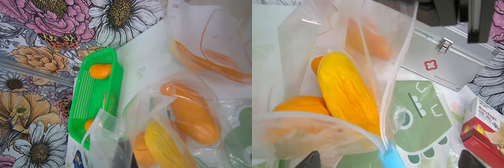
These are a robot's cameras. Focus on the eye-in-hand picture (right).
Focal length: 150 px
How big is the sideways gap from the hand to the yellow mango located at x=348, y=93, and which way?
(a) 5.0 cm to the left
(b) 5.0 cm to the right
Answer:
(a) 5.0 cm to the left
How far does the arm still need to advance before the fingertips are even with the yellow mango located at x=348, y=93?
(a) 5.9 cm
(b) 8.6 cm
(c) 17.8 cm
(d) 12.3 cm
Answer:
(b) 8.6 cm
